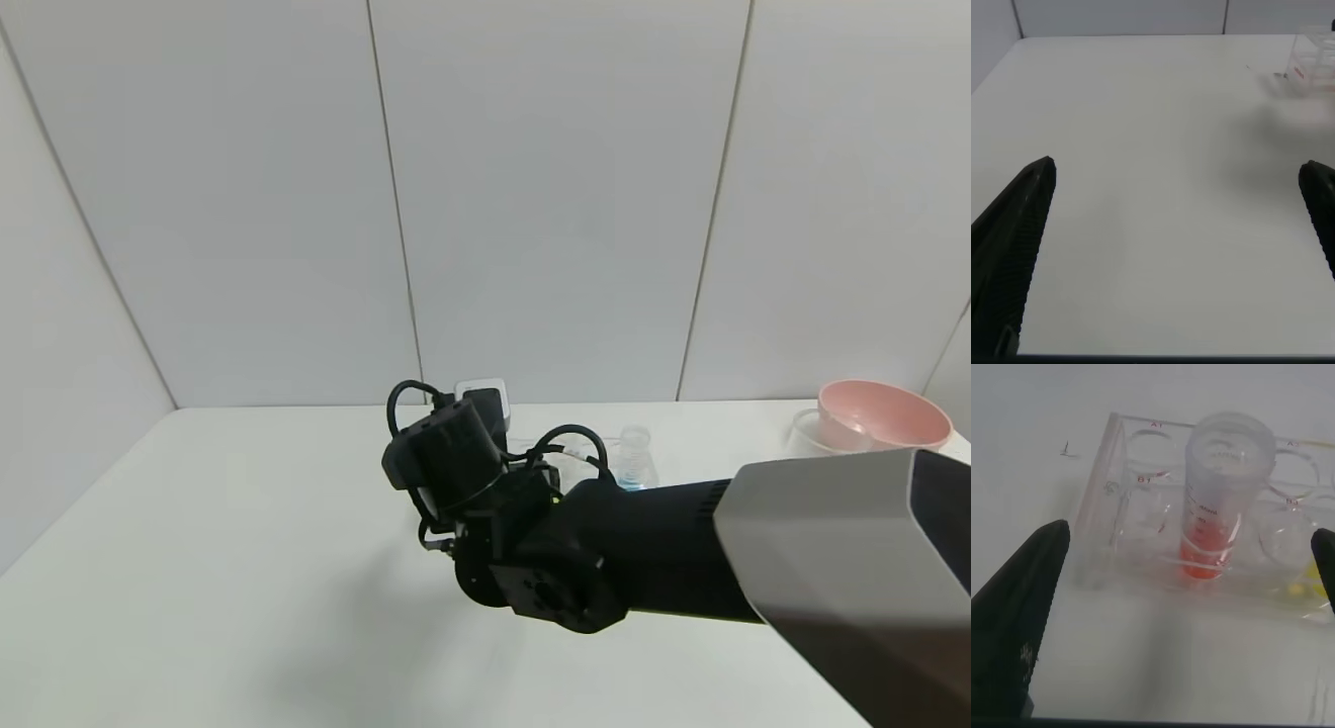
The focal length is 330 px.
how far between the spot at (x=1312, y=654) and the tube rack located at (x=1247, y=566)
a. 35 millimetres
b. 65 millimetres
b. 65 millimetres

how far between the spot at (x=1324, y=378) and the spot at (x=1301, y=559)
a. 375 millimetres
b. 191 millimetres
b. 191 millimetres

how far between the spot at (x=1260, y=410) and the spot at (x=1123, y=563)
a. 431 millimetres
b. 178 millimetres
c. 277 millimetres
b. 178 millimetres

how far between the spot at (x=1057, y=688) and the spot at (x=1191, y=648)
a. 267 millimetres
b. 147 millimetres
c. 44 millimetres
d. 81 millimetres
d. 81 millimetres

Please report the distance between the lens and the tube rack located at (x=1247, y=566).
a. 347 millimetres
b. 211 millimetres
b. 211 millimetres

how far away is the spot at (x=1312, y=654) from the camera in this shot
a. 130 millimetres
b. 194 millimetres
b. 194 millimetres

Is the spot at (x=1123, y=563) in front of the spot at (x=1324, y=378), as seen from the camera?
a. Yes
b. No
a. Yes

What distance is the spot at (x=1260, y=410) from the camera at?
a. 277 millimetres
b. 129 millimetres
a. 277 millimetres

